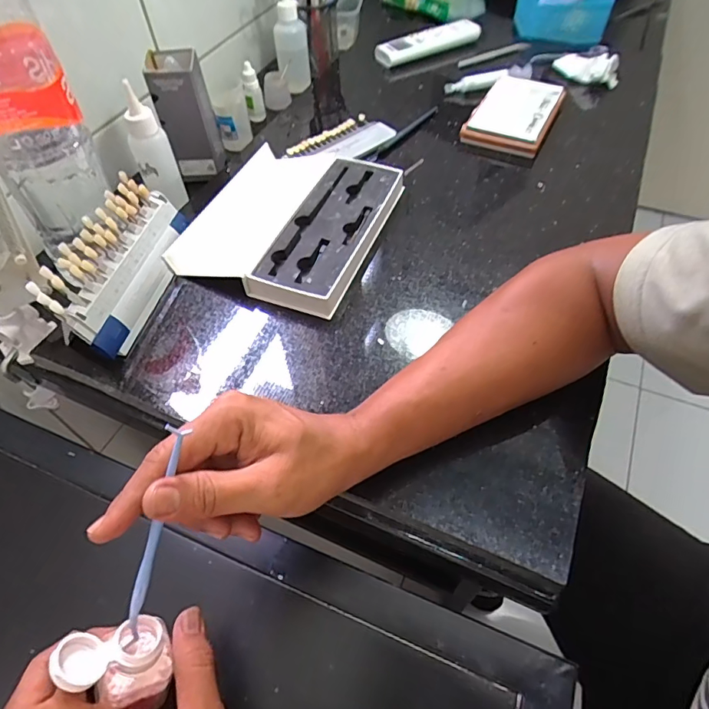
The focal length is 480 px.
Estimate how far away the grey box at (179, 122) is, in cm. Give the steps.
Edges: (166, 50), (204, 179)
Actual size ≈ 16.3 cm
Size in the image = √((204 - 166)² + (179 - 50)²) = 134 px
Distance from the camera = focal length · actual size / size in the image = 480 · 16.3 / 134 = 58.4 cm
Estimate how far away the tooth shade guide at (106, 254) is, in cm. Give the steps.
Edges: (170, 203), (65, 331)
Actual size ≈ 15.3 cm
Size in the image = √((170 - 65)² + (331 - 203)²) = 166 px
Distance from the camera = focal length · actual size / size in the image = 480 · 15.3 / 166 = 44.2 cm
